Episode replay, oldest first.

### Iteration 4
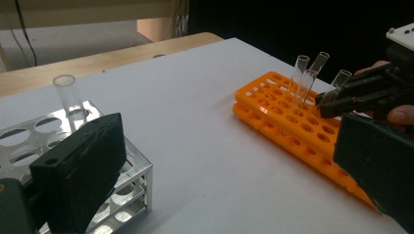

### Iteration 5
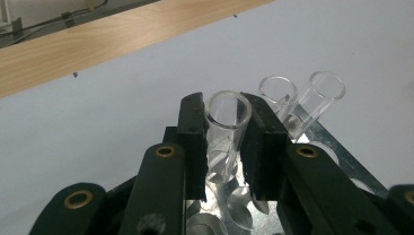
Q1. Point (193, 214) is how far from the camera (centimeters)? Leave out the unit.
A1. 9.4

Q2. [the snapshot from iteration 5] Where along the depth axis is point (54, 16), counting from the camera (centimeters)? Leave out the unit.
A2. 135.2

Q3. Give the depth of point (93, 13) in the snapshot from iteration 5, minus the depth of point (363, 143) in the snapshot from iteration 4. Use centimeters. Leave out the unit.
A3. 130.3

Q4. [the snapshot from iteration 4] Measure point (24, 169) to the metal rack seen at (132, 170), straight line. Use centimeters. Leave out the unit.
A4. 7.0

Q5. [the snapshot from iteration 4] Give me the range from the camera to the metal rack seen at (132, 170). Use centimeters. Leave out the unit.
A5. 16.0

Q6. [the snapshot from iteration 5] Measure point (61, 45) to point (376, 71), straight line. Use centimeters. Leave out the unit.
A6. 36.6

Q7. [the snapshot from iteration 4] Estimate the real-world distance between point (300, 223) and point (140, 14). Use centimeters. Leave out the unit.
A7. 170.9

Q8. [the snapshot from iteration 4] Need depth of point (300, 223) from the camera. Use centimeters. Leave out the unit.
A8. 22.9

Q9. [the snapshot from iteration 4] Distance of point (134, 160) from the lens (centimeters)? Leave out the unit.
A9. 16.6

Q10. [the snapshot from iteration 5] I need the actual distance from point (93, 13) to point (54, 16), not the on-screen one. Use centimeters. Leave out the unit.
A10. 21.8

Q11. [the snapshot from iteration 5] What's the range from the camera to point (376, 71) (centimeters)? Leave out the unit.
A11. 27.1

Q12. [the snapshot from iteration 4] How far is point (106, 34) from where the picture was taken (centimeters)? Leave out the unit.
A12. 205.6

